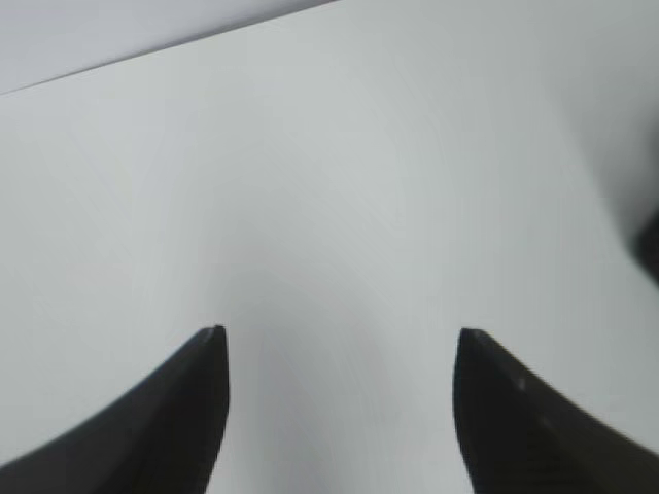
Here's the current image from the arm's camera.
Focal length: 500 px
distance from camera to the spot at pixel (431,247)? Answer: 0.317m
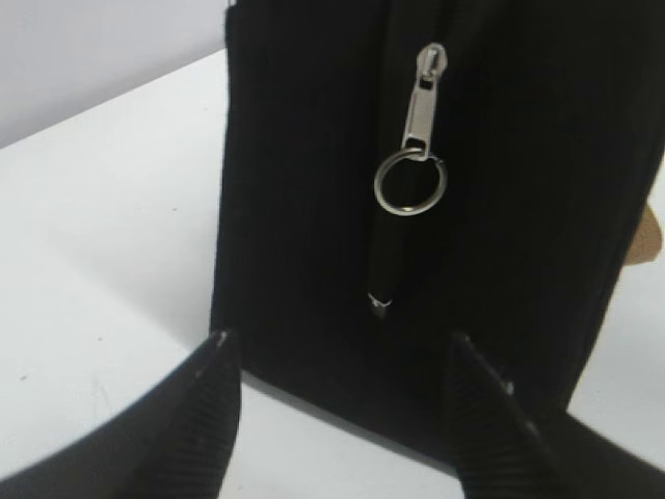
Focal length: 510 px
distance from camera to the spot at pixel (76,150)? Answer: 0.323m
